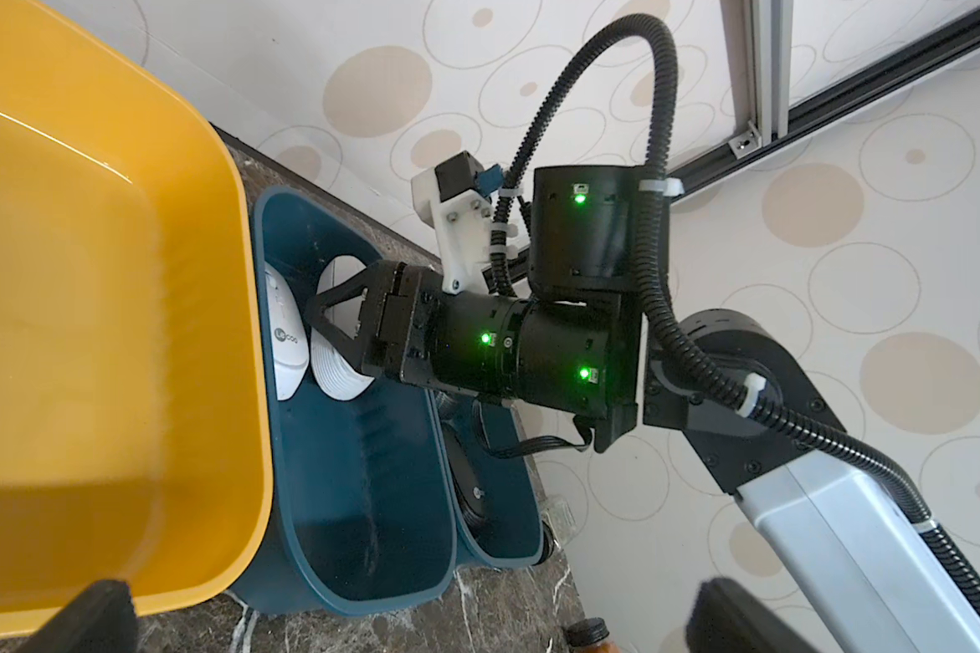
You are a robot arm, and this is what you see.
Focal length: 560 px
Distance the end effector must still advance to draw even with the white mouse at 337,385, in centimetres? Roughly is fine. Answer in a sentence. The forward offset of the white mouse at 337,385 from the gripper's fingertips along the tool axis is 26 centimetres.
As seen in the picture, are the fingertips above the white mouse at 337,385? No.
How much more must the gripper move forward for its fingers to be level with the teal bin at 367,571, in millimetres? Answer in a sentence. For the fingertips to be even with the teal bin at 367,571, the arm must advance 195 millimetres.
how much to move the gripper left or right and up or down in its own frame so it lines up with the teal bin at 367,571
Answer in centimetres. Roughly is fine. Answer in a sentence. In gripper coordinates, pointing the fingers straight at the teal bin at 367,571 calls for a shift of 3 centimetres to the left and 24 centimetres down.
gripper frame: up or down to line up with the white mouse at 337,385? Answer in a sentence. In the gripper's own frame, pointing straight at the white mouse at 337,385 requires the gripper to move down.
